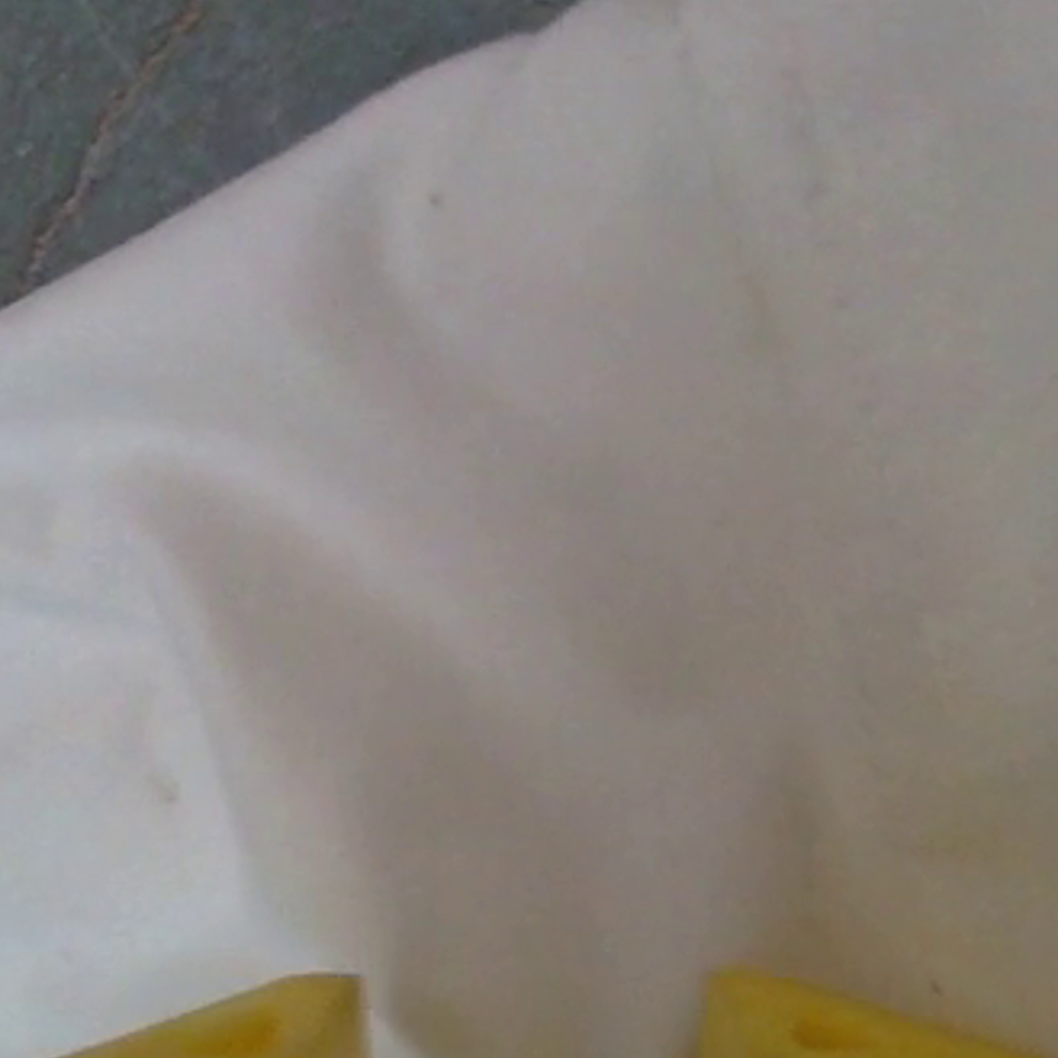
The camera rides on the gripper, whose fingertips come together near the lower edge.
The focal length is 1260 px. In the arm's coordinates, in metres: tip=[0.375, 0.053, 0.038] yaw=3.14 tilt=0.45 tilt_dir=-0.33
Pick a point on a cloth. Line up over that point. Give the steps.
Cloth: pixel (811, 471)
Where the gripper would land: (591, 943)
Error right in the picture ~ 0.015 m
Error up in the picture ~ 0.040 m
Picture right, in the arm's axes = (cos(yaw), sin(yaw)) = (cos(3.14), sin(3.14)) = (-1.000, 0.002)
Picture up, in the arm's axes = (-sin(yaw), cos(yaw)) = (-0.002, -1.000)
Move = error right * picture right + error up * picture up = 0.015 * (-1.000, 0.002) + 0.040 * (-0.002, -1.000) = (-0.015, -0.040) m
Target = tip + move = (0.375, 0.053) + (-0.015, -0.040) = (0.360, 0.013) m
Length of the move = sqrt((-0.015)**2 + (-0.040)**2) = 0.043 m
Already lined up (within 0.02 m)? 0.043 >= 0.02, so no
